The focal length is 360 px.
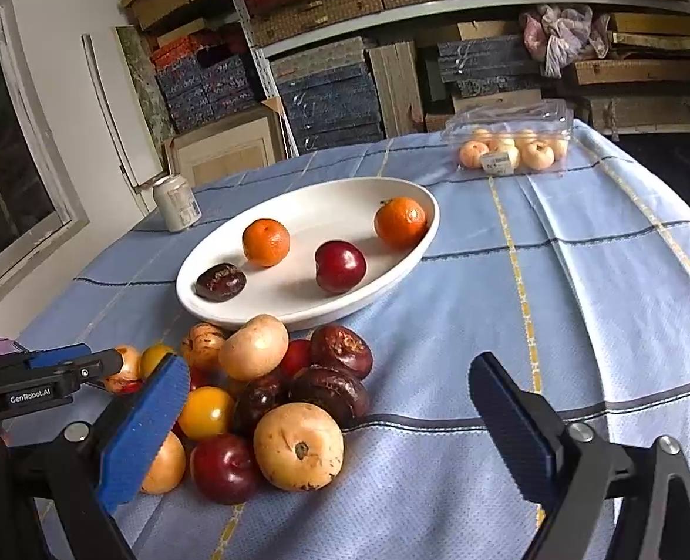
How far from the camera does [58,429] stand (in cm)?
23.1

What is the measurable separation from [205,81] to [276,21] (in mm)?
505

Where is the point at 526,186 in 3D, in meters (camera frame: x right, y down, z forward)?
(0.212, -0.105, 0.371)

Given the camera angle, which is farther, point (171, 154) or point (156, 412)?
point (171, 154)

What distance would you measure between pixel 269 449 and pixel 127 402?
0.311ft

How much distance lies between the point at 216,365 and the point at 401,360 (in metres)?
0.13

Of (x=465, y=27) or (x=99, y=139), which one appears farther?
(x=99, y=139)

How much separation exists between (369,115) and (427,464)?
1390 mm

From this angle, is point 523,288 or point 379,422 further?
point 523,288

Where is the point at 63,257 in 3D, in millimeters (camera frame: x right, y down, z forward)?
(-1111, -72, 1107)

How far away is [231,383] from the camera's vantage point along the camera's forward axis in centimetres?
21.9

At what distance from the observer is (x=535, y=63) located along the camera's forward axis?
1.00 metres

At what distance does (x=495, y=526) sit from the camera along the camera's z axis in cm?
12.5

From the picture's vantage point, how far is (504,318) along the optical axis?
0.23 meters

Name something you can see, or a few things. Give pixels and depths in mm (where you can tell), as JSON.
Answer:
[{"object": "white oval plate", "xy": [393, 192]}, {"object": "drink can", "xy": [177, 203], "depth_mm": 531}, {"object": "pale yellow fruit", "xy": [299, 446], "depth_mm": 158}]

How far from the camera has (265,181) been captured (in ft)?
2.14

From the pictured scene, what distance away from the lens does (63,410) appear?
0.25 meters

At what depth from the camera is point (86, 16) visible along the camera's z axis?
1.01m
